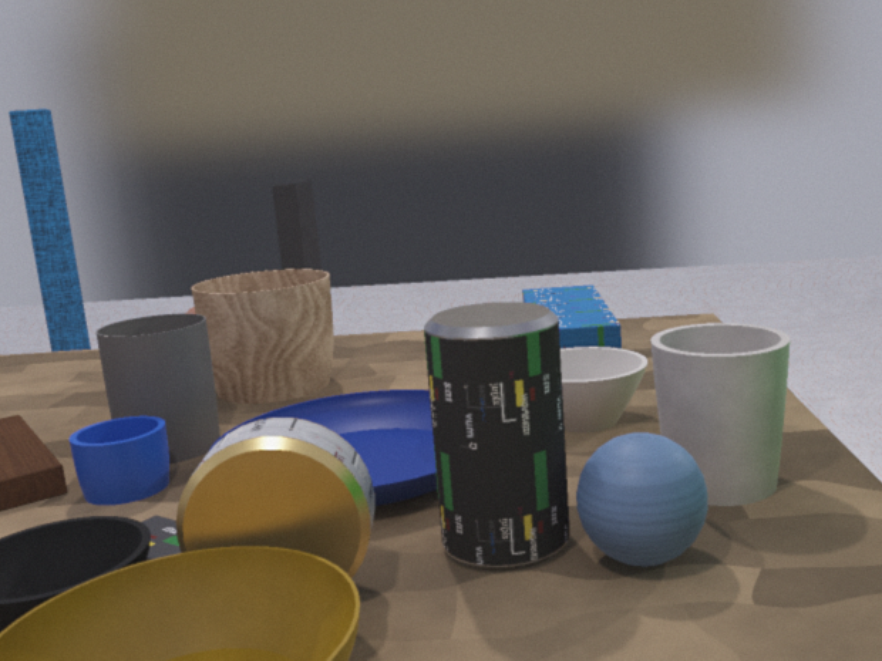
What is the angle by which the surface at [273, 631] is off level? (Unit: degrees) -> 52
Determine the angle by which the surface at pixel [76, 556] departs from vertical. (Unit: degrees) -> 30
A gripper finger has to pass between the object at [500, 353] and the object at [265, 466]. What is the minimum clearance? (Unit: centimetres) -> 3.3
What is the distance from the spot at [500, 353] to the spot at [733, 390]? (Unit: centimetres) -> 13.8
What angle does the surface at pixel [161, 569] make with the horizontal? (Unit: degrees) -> 79
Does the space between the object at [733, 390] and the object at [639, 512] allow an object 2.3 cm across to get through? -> Yes
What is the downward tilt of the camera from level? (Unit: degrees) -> 13
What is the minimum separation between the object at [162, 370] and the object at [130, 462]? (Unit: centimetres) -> 1.1
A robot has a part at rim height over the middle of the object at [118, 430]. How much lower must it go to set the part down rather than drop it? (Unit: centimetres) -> 3.7
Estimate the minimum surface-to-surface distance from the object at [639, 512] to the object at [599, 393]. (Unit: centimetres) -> 13.2
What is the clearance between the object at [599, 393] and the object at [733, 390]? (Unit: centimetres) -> 6.1
